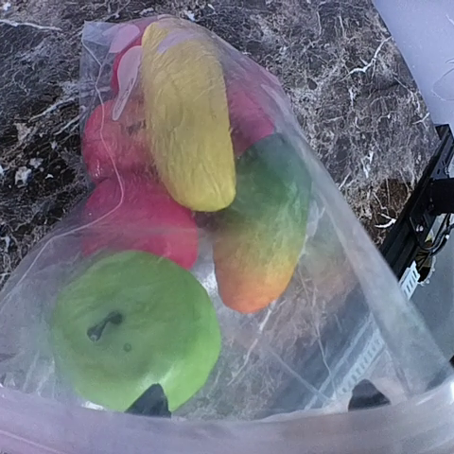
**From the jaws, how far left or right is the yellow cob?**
Left by 0.04 metres.

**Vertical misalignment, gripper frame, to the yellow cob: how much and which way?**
Up by 0.08 metres.

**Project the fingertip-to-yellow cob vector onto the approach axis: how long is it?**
0.12 metres.

